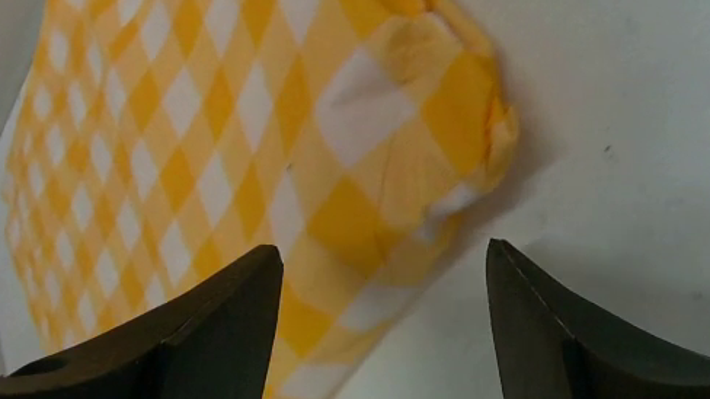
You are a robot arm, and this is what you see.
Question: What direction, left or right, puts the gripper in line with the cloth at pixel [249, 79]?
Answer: left

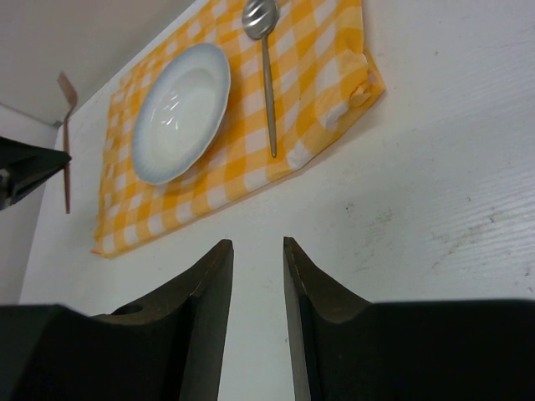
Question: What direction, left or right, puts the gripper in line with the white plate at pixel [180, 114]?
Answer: left

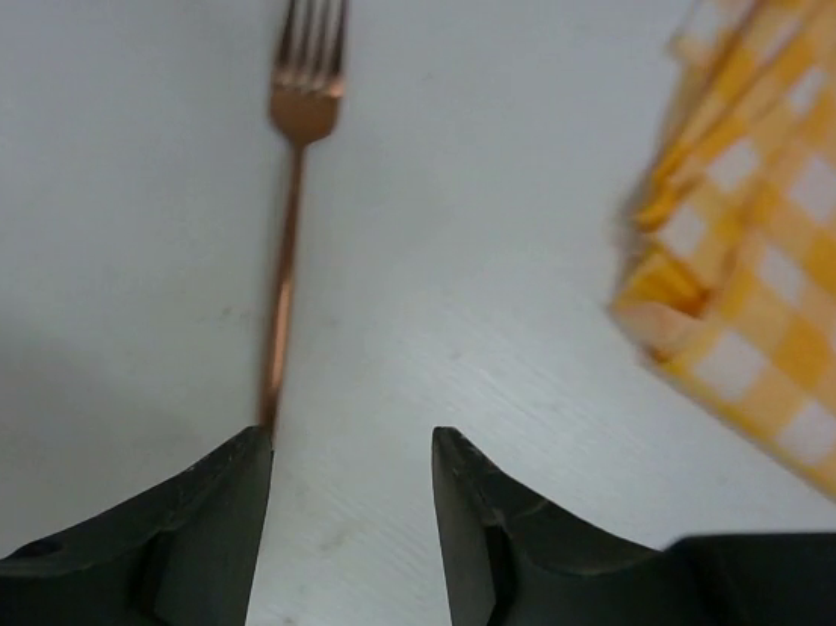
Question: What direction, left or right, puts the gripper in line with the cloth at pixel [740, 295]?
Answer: right

